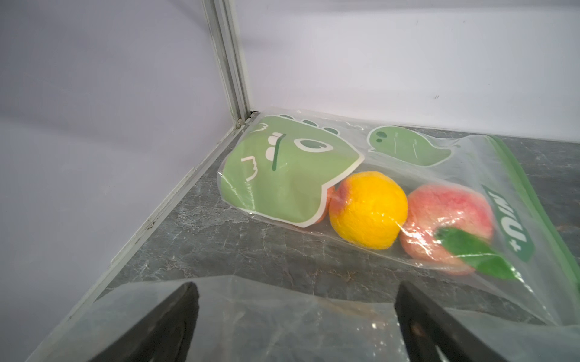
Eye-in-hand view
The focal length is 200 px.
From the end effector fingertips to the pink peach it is 5.7 in.
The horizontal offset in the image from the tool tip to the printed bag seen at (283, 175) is 0.4 in left.
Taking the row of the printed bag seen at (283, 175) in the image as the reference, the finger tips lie below it.
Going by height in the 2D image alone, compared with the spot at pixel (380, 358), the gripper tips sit higher.
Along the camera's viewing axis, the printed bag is 8.5 in out.
